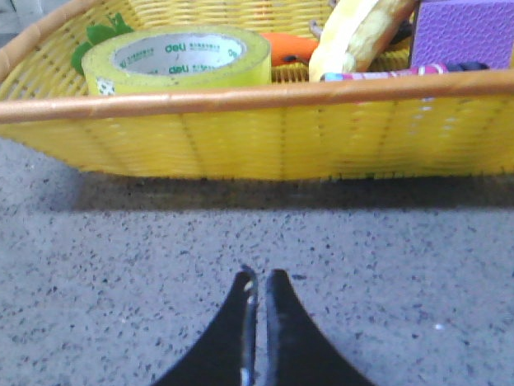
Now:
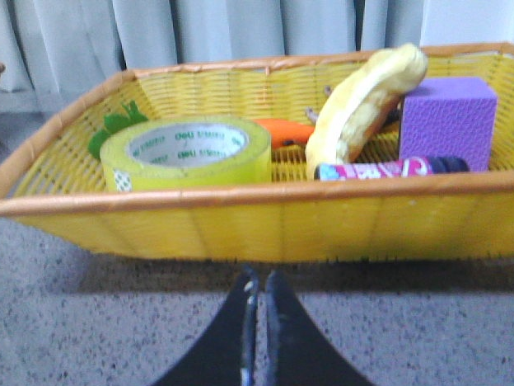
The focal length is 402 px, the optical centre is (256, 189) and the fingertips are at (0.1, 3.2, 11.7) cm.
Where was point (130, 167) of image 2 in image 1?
[115, 75]
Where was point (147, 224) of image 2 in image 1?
[135, 136]
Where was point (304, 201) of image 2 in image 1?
[308, 106]
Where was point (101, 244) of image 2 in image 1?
[88, 160]
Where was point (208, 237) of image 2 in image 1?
[203, 151]
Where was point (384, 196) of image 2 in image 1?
[398, 100]
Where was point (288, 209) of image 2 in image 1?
[290, 116]
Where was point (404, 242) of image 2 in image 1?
[413, 155]
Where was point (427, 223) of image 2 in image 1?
[442, 133]
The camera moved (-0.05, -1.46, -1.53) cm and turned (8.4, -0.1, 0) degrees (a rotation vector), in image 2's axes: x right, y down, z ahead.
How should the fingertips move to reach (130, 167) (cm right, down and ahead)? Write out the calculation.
Match in image 1: (115, 75)
Lens distortion: small
With the camera's turn undone = (115, 75) rotated by (-8.4, 0.1, 0) degrees = (120, 137)
Shift in y = 137 - 167 = -30 px
Pixels from centre = 137 - 189 = -52 px
Depth = (focal length · move down - pixels from centre · move ahead) / shift = (402 · (-1.46) - (-52) · (-1.53)) / (-30) = (-586.92 - 79.56) / (-30) = -666.48 / (-30) = 22.2 cm
Right of the camera = (x - centre x) · depth / focal length = (130 - 256) · 22.2 / 402 = -7.0 cm
Down from the camera = (y - centre y) · depth / focal length = (167 - 189) · 22.2 / 402 = -1.2 cm
Offset = (right, down, depth) - fingertips = (-7.0, -1.2, 22.2) - (0.1, 3.2, 11.7) = (-7.1, -4.4, 10.5) cm
Between the fingers? no
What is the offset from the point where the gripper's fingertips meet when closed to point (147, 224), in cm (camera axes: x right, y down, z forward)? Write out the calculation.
Match in image 1: (135, 136)
Lens distortion: small
With the camera's turn undone = (135, 136) rotated by (-8.4, 0.1, 0) degrees = (137, 195)
Shift in y = 195 - 224 = -29 px
Pixels from centre = 195 - 189 = 6 px
Depth = (focal length · move down - pixels from centre · move ahead) / shift = (402 · (-1.46) - 6 · (-1.53)) / (-29) = (-586.92 - (-9.18)) / (-29) = -577.74 / (-29) = 19.9 cm
Right of the camera = (x - centre x) · depth / focal length = (147 - 256) · 19.9 / 402 = -5.4 cm
Down from the camera = (y - centre y) · depth / focal length = (224 - 189) · 19.9 / 402 = 1.7 cm
Offset = (right, down, depth) - fingertips = (-5.4, 1.7, 19.9) - (0.1, 3.2, 11.7) = (-5.5, -1.5, 8.2) cm
Between the fingers? no
